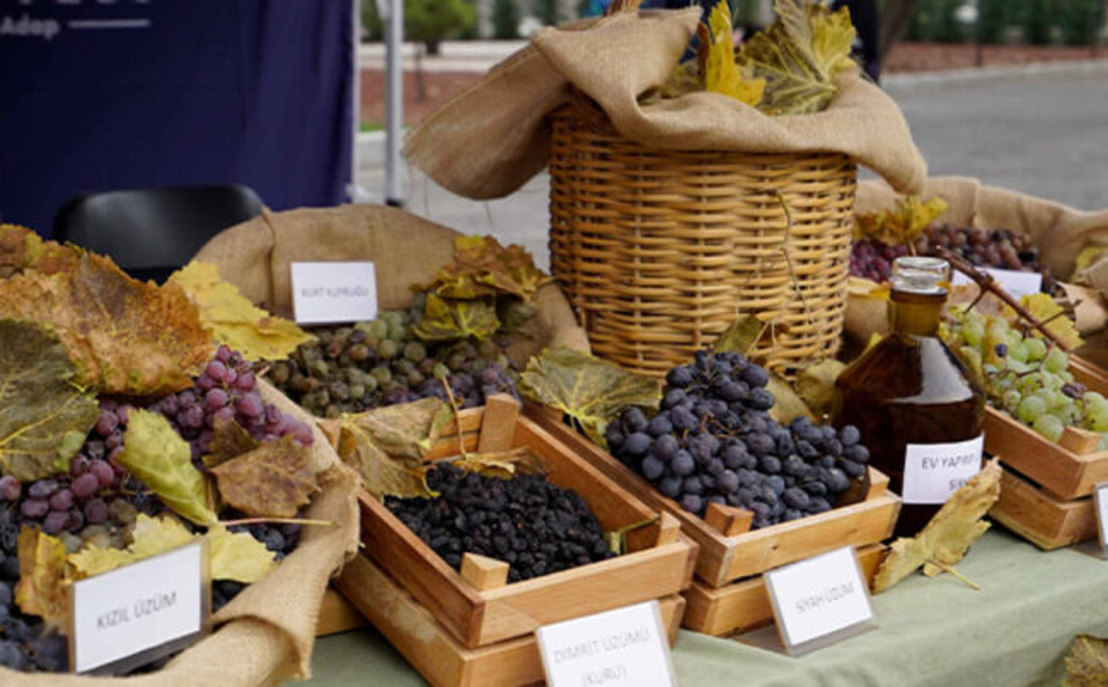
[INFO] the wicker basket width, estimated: 1 ft
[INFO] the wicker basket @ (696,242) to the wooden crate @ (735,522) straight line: 1 ft
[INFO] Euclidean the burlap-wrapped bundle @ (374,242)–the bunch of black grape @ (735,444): 2 ft
